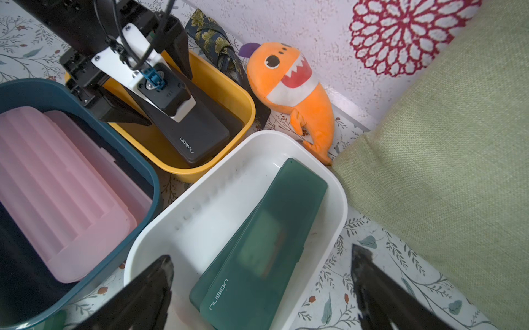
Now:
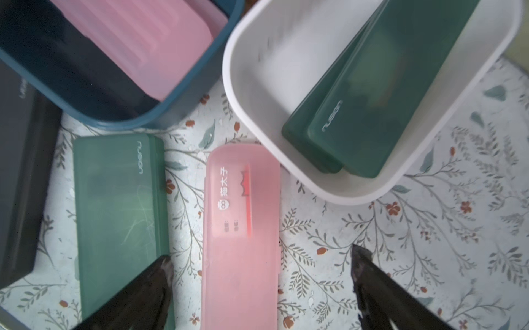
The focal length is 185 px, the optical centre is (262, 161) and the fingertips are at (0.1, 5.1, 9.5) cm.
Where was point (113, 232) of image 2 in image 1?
out of view
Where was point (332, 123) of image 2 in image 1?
[219, 300]
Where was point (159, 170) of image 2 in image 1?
out of view
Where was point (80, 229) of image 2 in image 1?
out of view
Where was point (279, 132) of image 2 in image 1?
[187, 296]
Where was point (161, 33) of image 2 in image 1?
[90, 224]
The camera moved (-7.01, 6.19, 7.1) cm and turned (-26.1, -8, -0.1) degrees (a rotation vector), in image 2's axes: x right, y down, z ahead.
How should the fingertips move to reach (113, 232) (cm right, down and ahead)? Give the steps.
In image 1: out of view, so can't triangulate
Depth ~ 16.7 cm
Right of the camera ~ -13.5 cm
Down from the camera ~ 6.0 cm
From the fingertips = (right, down, depth) - fingertips = (-13.5, 6.0, 16.7) - (0.1, 5.1, 9.5) = (-13.6, 0.9, 7.2) cm
Would the fingertips close on that exact spot? no
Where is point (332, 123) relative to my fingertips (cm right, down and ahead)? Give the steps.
In image 1: (219, 300)
Lens distortion: small
Without the rotation = (219, 300) rotated by (26.1, 8, 0.1) degrees = (251, 195)
Disparity in x = 251 - 332 = -81 px
Pixels from centre = 251 - 262 = -11 px
Depth = (focal length * move right - pixels from centre * move ahead) / disparity = (185 * (-7.01) - (-11) * 7.1) / (-81) = (-1296.85 - (-78.1)) / (-81) = -1218.75 / (-81) = 15.0 cm
Right of the camera ~ 5.7 cm
Down from the camera ~ -2.9 cm
From the fingertips = (right, down, depth) - fingertips = (5.7, -2.9, 15.0) - (0.1, 5.1, 9.5) = (5.6, -8.0, 5.5) cm
Would the fingertips close on that exact spot? no
